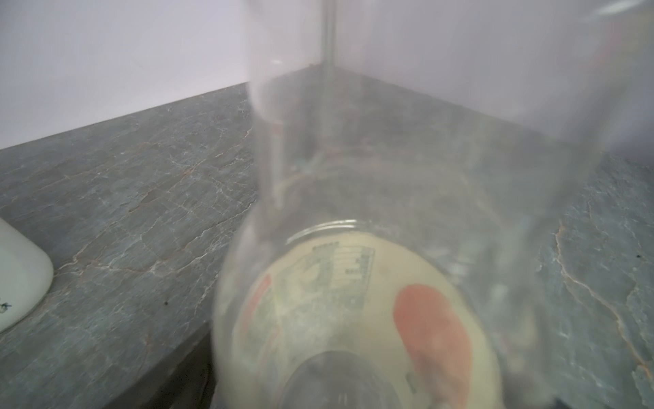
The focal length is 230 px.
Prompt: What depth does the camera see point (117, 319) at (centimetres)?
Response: 15.7 cm.

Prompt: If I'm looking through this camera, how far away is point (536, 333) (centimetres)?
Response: 16.3 cm.

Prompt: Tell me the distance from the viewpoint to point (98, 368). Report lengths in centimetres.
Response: 13.8 cm.

